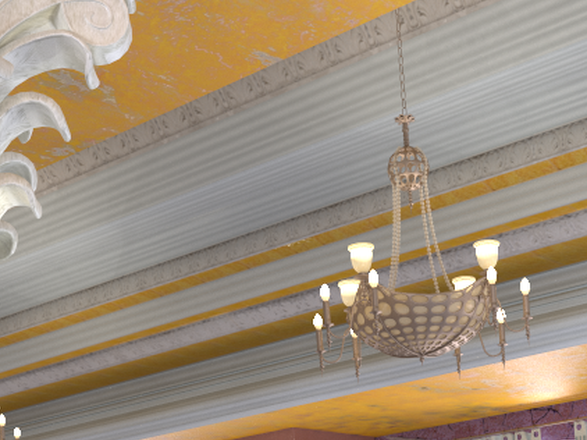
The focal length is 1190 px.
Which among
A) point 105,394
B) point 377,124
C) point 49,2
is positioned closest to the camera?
point 49,2

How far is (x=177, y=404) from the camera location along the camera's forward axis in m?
9.49

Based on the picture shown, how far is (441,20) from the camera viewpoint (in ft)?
21.8

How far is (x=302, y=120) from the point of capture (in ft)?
24.2

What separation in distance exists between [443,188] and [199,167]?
1.62 metres

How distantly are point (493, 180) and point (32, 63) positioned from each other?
185 inches

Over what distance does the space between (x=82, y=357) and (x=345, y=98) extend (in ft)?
12.1

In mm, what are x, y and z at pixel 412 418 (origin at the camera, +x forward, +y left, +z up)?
(9533, -939, -1548)

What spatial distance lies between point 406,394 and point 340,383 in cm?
51

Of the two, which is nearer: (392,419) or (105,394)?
(392,419)

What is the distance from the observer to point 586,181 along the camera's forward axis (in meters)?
6.75

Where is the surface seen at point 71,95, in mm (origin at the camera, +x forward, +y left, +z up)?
(3765, 632, 333)

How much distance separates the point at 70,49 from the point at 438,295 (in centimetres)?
300

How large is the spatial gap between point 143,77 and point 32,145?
614 millimetres

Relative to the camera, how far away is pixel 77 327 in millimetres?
9569

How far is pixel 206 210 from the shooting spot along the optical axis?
8309 millimetres

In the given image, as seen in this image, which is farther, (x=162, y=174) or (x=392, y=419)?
(x=392, y=419)

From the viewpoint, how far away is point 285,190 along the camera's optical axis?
26.0 ft

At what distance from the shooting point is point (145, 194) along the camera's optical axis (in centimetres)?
826

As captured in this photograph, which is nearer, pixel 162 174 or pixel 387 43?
pixel 387 43

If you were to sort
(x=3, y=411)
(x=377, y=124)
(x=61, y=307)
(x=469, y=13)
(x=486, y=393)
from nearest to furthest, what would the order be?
(x=469, y=13) < (x=377, y=124) < (x=486, y=393) < (x=61, y=307) < (x=3, y=411)

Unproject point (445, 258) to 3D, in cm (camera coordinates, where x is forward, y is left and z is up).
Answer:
(756, -94, -23)

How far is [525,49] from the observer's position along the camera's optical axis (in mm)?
6441
